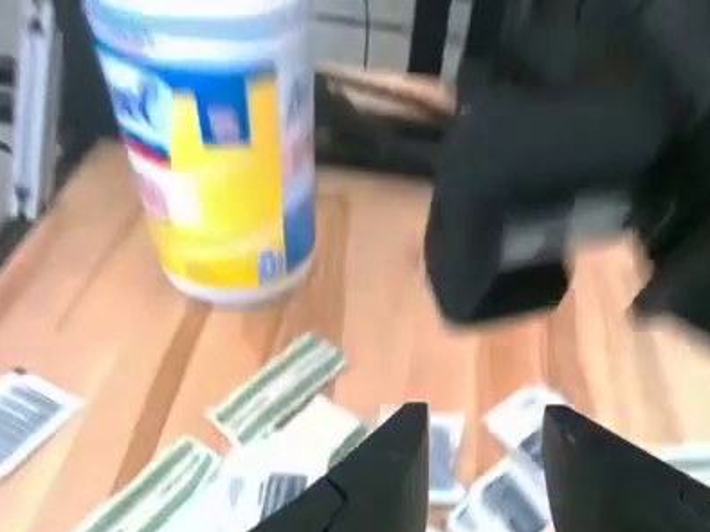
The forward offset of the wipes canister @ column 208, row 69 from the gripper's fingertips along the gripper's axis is 6.9 in.
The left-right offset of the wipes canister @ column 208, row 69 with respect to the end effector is 4.4 in left.
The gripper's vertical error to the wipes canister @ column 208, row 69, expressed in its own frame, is 2.7 in up.
